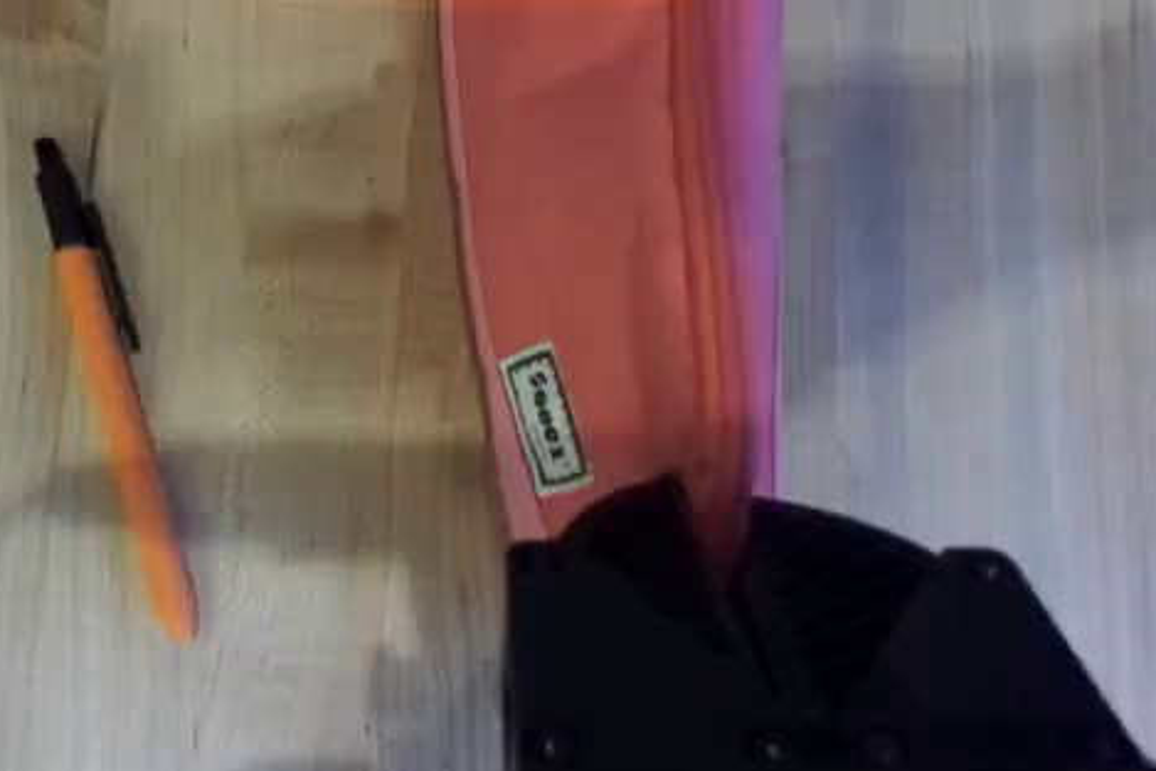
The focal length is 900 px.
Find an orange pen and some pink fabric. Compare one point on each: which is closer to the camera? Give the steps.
Orange pen: at (117, 432), depth ~ 24.7 cm
Pink fabric: at (597, 247), depth ~ 20.0 cm
Compare the depths: 20.0 < 24.7
Closer to the camera: pink fabric
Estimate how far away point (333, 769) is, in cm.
24.8
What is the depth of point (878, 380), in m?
0.281
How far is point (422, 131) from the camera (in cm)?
27.3
